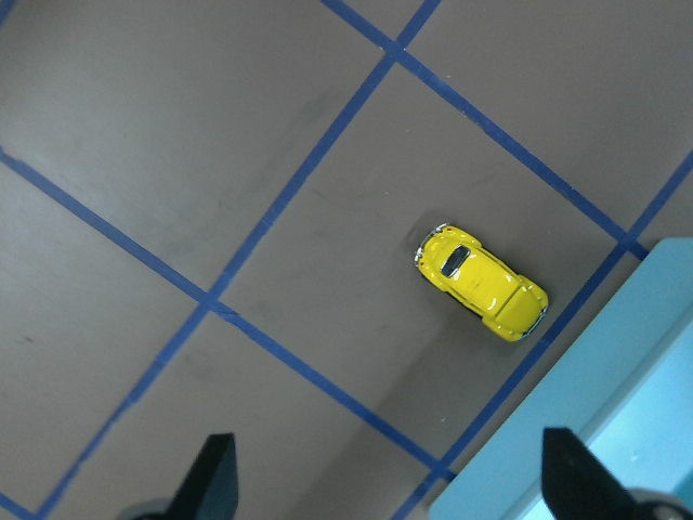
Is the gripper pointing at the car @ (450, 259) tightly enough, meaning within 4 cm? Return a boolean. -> false
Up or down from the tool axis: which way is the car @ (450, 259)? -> up
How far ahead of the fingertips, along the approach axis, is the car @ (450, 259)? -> 0.219 m
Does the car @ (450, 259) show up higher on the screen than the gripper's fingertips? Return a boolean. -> true
